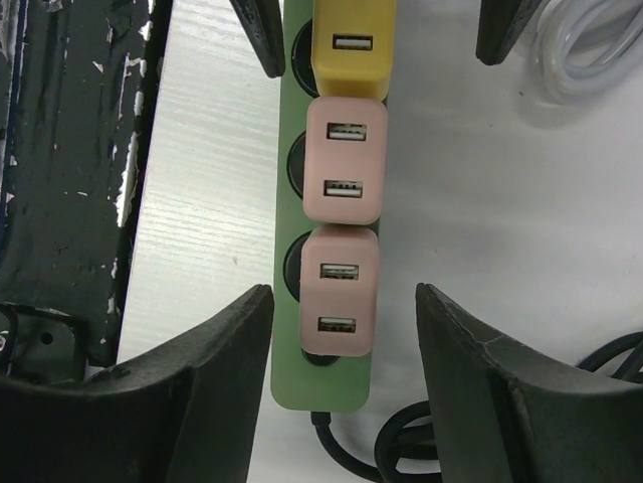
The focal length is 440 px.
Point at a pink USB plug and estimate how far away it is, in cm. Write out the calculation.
Pixel: (341, 256)
Edge pixels: (334, 355), (342, 228)
Apparent size = sqrt((342 - 334)^2 + (355 - 228)^2) = 127 px
True size: about 4.3 cm
Distance = focal length * true size / apparent size = 440 * 4.3 / 127 = 14.9 cm
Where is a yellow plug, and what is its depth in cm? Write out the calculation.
Pixel: (353, 24)
Edge pixels: (313, 46), (393, 50)
Apparent size = sqrt((393 - 313)^2 + (50 - 46)^2) = 80 px
True size: about 2.5 cm
Distance = focal length * true size / apparent size = 440 * 2.5 / 80 = 13.8 cm
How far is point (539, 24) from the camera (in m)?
0.192
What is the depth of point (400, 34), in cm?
20.6
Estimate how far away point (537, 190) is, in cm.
21.4
